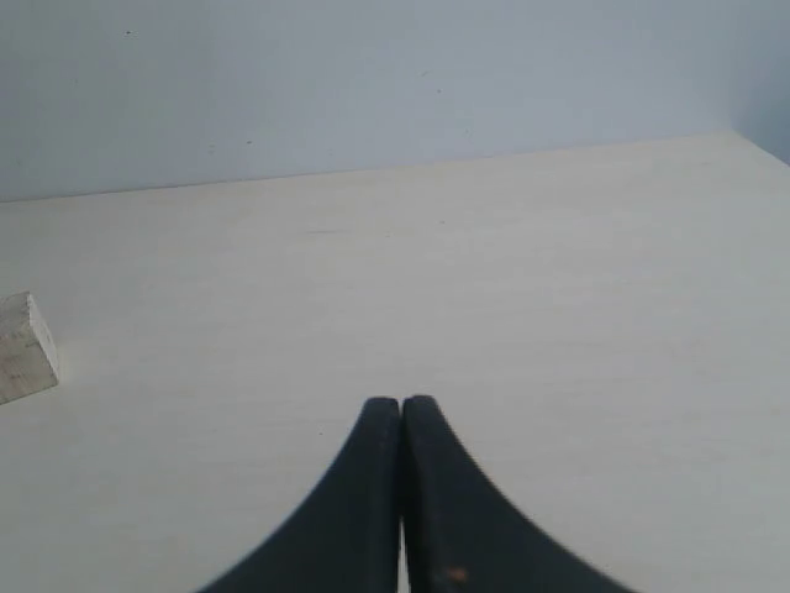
To center on the wood cube at (x=25, y=347), the arm must translate left.
For the fingertips to be even with the wood cube at (x=25, y=347), the arm must advance 25.7 centimeters.
